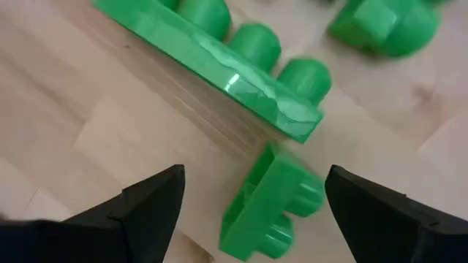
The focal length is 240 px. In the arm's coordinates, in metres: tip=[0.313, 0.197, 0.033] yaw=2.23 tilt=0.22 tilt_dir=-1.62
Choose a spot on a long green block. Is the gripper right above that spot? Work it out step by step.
Long green block: at (234, 61)
Where the gripper would land: (260, 158)
Error right in the image: about -0.011 m
Error up in the image: about 0.051 m
Image right, in the arm's axes = (cos(yaw), sin(yaw)) = (cos(2.23), sin(2.23)) = (-0.612, 0.790)
Image up, in the arm's axes = (-sin(yaw), cos(yaw)) = (-0.790, -0.612)
Move = error right * image right + error up * image up = -0.011 * (-0.612, 0.790) + 0.051 * (-0.790, -0.612) = (-0.034, -0.040) m
New position = tip + move = (0.313, 0.197) + (-0.034, -0.040) = (0.279, 0.157) m
Length of the move = sqrt((-0.034)^2 + (-0.040)^2) = 0.052 m
Lined up (within 0.02 m)? 0.052 >= 0.02, so no
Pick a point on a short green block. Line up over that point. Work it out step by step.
Short green block: at (274, 201)
Where the gripper would land: (260, 158)
Error right in the image: about 0.008 m
Error up in the image: about -0.013 m
Image right, in the arm's axes = (cos(yaw), sin(yaw)) = (cos(2.23), sin(2.23)) = (-0.612, 0.790)
Image up, in the arm's axes = (-sin(yaw), cos(yaw)) = (-0.790, -0.612)
Move = error right * image right + error up * image up = 0.008 * (-0.612, 0.790) + (-0.013) * (-0.790, -0.612) = (0.005, 0.014) m
New position = tip + move = (0.313, 0.197) + (0.005, 0.014) = (0.318, 0.211) m
Length of the move = sqrt(0.005^2 + 0.014^2) = 0.015 m
Lined up before the move (within 0.02 m)? 0.015 < 0.02, so yes
